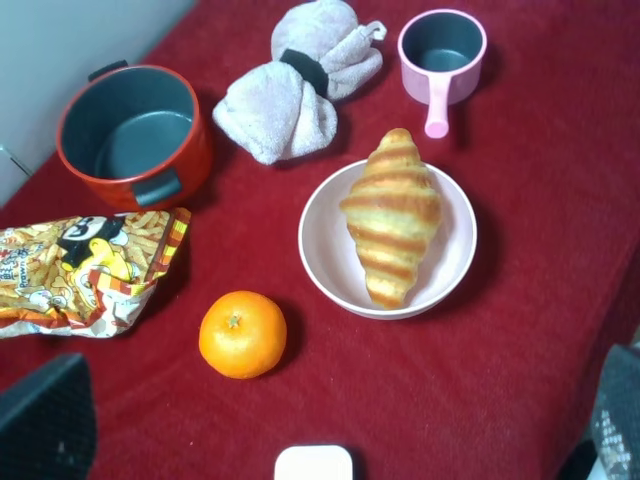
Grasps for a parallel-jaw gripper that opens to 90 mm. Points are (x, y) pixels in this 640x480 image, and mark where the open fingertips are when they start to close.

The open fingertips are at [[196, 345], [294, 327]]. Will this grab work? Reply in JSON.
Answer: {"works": true}

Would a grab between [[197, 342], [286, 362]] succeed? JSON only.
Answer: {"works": true}

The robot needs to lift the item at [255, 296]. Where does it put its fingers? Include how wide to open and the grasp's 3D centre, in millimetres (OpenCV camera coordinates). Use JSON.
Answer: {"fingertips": [[204, 373], [286, 305]], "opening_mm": 90, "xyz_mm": [-64, 88, 529]}

